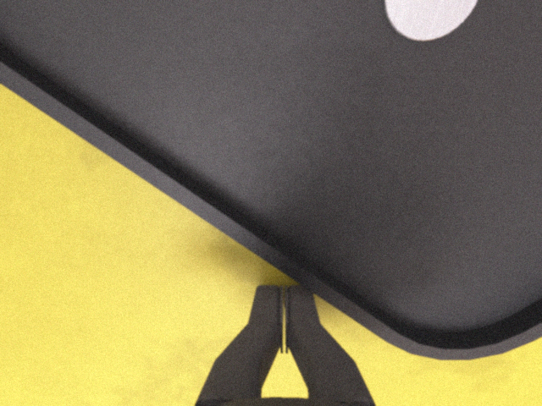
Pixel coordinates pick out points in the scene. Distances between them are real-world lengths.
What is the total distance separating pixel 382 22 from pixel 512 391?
0.167 metres

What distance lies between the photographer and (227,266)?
126mm

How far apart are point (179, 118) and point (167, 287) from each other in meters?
0.075

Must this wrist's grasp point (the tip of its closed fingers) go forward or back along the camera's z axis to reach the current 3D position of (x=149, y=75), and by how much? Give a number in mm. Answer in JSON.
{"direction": "back", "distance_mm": 34}

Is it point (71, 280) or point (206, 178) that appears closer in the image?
point (206, 178)

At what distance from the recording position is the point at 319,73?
87 millimetres

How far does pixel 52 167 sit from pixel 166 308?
7.4 cm

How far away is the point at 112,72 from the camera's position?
9.3 centimetres

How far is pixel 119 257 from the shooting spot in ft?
0.427

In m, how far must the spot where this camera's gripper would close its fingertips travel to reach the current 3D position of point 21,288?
0.123

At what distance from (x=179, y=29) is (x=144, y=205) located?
0.062 metres

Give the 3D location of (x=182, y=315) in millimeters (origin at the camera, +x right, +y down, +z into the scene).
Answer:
(-40, 51, 142)

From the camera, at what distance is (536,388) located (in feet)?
0.456

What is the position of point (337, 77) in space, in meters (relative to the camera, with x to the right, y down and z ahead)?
(0.019, -0.035, 0.087)

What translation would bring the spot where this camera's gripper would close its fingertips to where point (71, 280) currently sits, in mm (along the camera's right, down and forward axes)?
(-95, -5, 12)

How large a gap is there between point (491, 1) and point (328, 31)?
0.040 meters

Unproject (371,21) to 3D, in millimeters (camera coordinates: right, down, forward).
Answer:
(26, -47, 81)

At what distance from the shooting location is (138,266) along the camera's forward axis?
0.131 meters

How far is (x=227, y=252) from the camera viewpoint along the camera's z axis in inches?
4.84

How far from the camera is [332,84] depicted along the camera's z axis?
8.8 cm

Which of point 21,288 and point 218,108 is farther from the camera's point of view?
point 21,288

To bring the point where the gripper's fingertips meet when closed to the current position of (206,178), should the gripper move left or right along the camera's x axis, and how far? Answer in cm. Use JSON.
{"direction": "left", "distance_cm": 2.7}

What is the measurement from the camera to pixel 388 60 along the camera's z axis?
0.084 meters

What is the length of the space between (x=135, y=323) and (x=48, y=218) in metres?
0.061

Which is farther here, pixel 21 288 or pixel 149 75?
pixel 21 288
